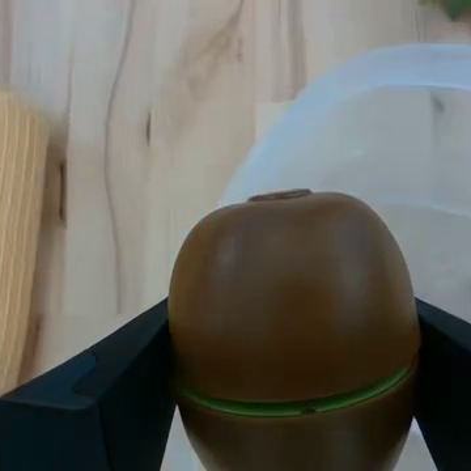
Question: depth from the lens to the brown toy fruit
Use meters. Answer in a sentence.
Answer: The brown toy fruit lies at roughly 0.070 m from the camera.

